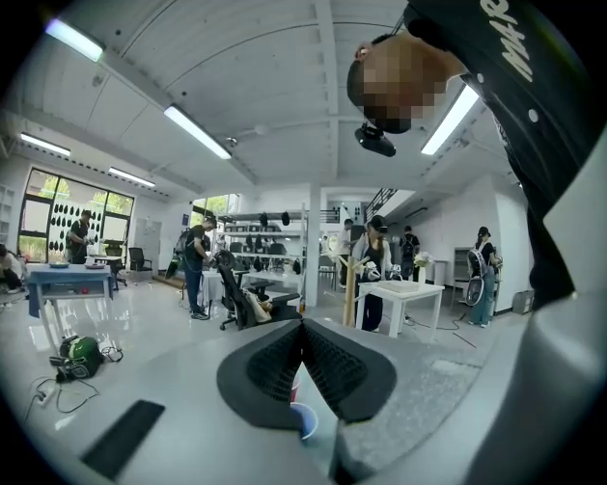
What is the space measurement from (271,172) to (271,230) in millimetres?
1379

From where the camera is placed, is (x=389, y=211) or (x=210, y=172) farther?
(x=389, y=211)

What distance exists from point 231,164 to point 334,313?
138.27 inches

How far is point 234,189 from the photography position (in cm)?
361.6

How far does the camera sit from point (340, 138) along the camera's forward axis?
1.995 metres

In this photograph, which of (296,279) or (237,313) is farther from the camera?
(296,279)

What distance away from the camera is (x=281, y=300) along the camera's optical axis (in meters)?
1.161

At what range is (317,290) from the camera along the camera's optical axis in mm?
2992

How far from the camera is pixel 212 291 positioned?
1980 millimetres

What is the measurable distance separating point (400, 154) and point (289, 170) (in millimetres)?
2251

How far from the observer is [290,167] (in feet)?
9.523

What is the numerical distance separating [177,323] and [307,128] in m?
3.420

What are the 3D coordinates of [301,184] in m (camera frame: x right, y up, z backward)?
(-0.044, 1.328, -3.212)

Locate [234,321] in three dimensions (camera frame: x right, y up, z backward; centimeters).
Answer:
(-99.6, -115.0, -184.6)

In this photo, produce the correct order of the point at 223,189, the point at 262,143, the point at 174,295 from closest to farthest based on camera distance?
the point at 262,143 < the point at 174,295 < the point at 223,189

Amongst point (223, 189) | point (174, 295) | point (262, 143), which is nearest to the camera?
point (262, 143)

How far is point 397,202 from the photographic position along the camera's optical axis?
12.889 feet

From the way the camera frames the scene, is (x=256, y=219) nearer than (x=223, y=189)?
Yes

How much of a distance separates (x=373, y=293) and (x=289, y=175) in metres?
2.975

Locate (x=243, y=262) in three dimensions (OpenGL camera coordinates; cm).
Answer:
(-132.6, -44.8, -307.9)

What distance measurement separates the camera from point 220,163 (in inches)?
104.41

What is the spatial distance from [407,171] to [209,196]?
16.894 ft

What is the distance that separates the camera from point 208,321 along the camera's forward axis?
5.869 ft
